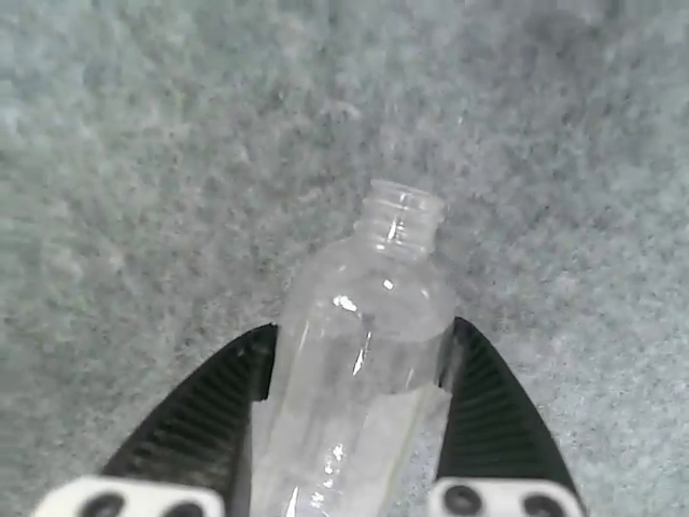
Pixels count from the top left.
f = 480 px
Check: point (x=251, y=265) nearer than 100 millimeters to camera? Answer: No
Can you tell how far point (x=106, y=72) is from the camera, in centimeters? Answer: It's about 12.1 centimeters away.
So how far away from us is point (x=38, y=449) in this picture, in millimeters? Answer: Maybe 153 millimeters.
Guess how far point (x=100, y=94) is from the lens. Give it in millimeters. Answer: The camera is 122 millimeters from point (x=100, y=94).
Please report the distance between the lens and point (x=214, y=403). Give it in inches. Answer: 3.9 inches from the camera.
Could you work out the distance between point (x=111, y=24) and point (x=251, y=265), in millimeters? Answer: roughly 70 millimeters
